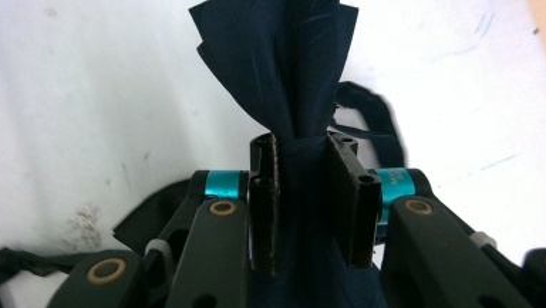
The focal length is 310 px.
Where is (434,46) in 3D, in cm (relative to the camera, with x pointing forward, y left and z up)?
(18.6, -9.8, 6.6)

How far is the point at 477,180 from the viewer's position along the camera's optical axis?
0.183 m

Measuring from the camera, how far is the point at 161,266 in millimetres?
63

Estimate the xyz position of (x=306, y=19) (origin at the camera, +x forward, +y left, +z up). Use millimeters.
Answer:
(92, -10, 41)

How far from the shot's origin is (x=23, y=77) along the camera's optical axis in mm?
144

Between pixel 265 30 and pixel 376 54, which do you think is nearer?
pixel 265 30

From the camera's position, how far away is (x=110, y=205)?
0.146 metres

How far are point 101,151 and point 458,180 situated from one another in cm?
19.4

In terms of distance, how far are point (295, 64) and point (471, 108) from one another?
5.73 inches

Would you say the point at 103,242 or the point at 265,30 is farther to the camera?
the point at 103,242

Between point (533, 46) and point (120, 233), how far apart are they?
0.270 metres

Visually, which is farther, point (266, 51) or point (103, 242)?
point (103, 242)

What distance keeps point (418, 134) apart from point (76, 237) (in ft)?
0.610

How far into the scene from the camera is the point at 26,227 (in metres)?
0.139

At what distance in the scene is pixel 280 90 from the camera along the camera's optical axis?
95mm

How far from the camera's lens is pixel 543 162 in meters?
0.192

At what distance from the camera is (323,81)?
9.5 cm
